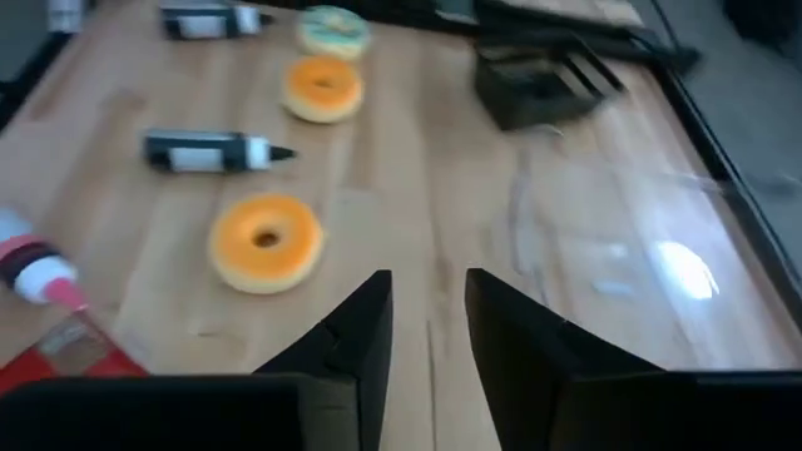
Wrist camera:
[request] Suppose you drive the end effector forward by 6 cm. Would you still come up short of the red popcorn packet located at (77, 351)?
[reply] Yep
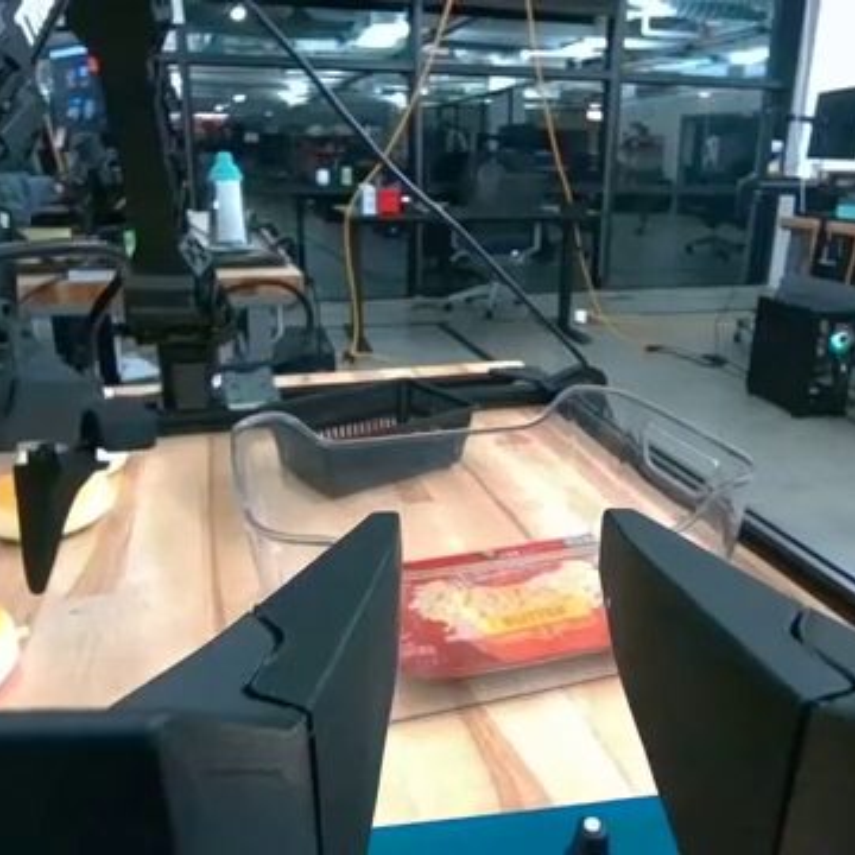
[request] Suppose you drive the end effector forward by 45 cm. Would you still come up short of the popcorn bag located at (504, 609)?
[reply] Nope
